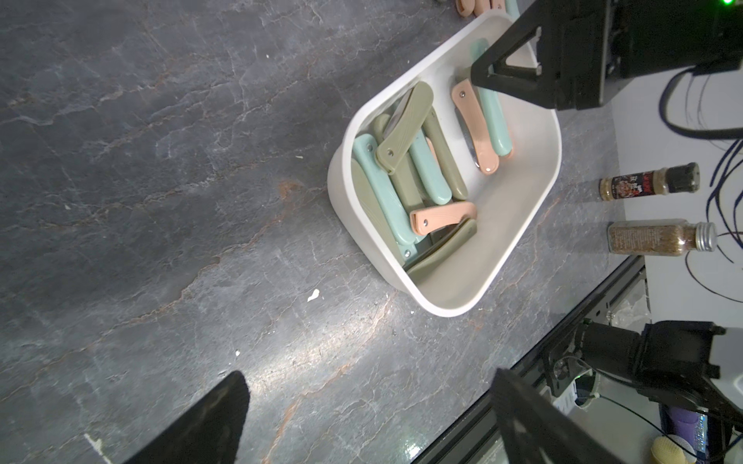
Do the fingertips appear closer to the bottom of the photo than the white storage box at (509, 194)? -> Yes.
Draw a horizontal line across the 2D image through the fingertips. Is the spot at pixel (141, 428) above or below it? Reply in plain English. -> The spot at pixel (141, 428) appears below the fingertips in the 2D image.
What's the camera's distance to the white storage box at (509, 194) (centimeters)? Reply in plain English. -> Measured from the camera, the white storage box is 28.7 cm away.
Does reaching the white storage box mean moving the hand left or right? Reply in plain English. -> To center on the white storage box, the arm must translate right.
